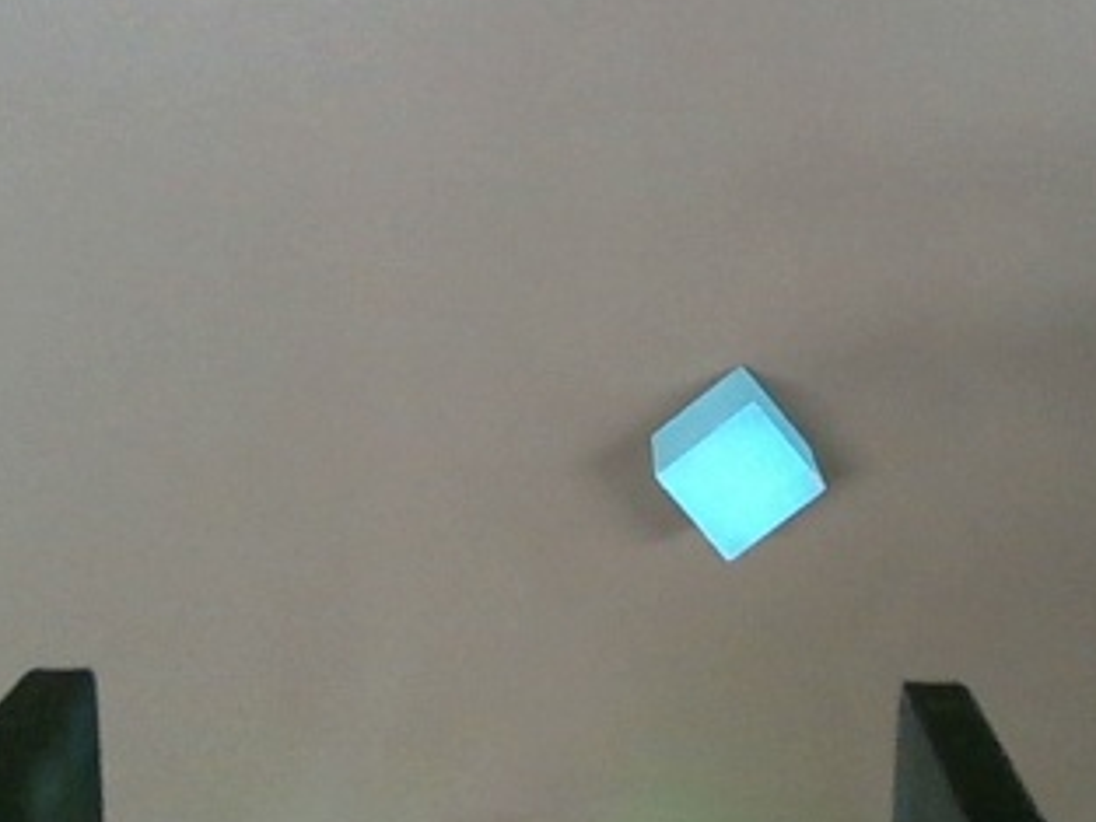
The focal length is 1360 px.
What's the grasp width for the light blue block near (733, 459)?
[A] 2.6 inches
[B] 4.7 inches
[A]
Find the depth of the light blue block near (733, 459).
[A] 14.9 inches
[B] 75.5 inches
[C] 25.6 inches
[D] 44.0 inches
[C]
